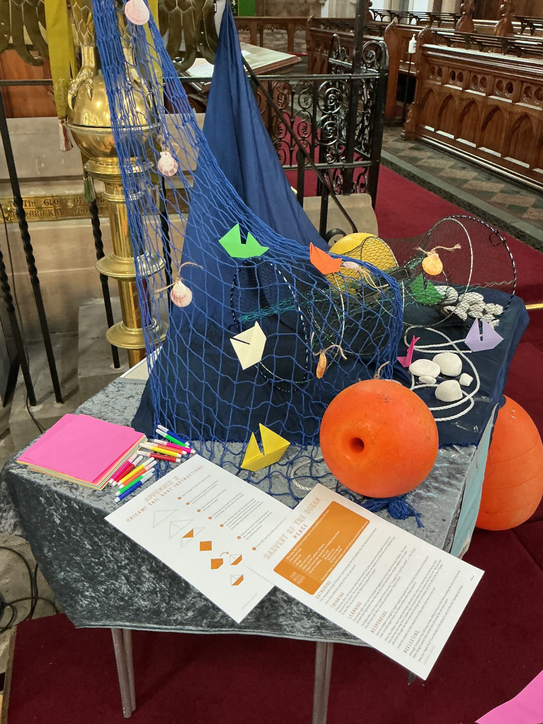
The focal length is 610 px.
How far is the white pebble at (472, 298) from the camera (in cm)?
167.1
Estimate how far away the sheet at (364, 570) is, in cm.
91.3
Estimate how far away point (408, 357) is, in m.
1.371
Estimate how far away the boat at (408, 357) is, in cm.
139.3
